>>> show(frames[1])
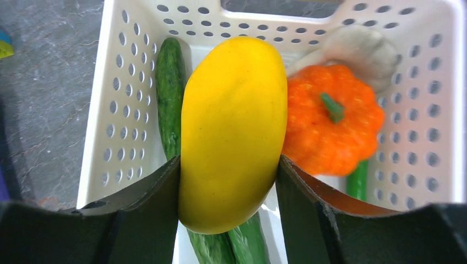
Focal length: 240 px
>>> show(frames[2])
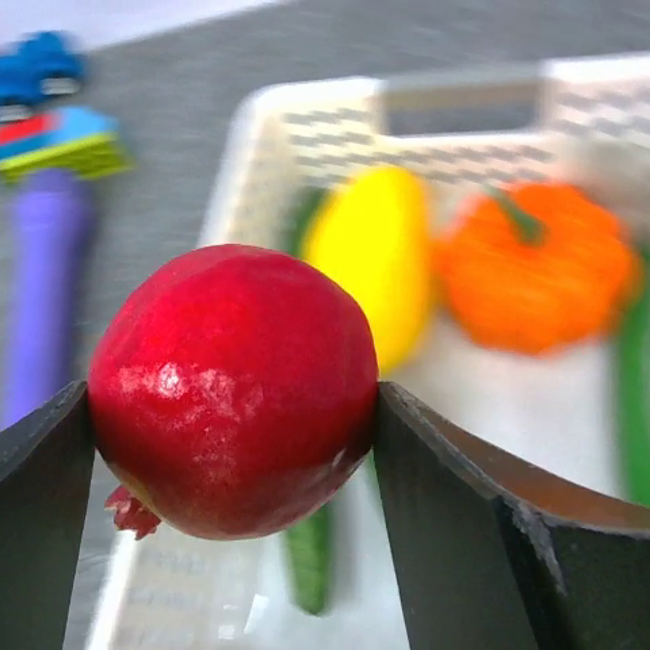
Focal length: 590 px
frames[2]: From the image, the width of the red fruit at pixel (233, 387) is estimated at 66 mm.
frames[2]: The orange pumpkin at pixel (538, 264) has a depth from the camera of 246 mm.
